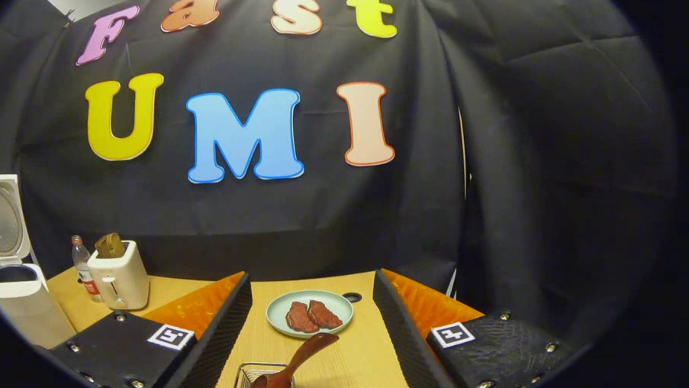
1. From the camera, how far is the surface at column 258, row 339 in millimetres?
Somewhere near 419 millimeters.
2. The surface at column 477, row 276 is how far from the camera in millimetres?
It's 724 millimeters away.
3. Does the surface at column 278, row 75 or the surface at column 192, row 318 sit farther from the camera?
That's the surface at column 278, row 75.
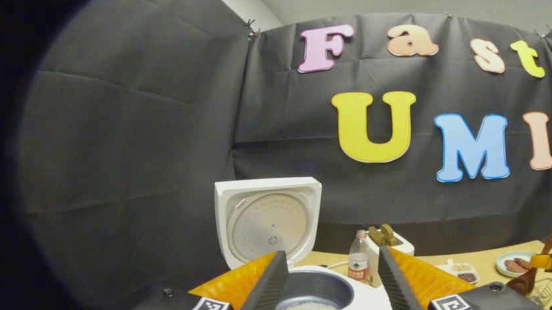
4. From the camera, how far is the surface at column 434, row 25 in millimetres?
Somewhere near 713 millimeters.
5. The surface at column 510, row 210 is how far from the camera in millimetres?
It's 462 millimeters away.
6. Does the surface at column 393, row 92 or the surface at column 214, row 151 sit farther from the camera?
That's the surface at column 214, row 151.
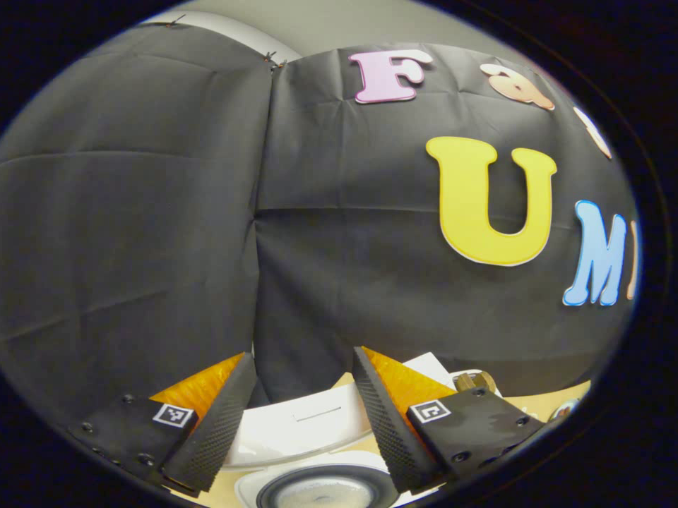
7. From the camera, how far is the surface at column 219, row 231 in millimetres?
Somewhere near 603 millimeters.
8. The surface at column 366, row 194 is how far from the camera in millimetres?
It's 595 millimeters away.
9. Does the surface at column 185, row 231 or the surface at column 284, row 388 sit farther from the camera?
That's the surface at column 284, row 388.
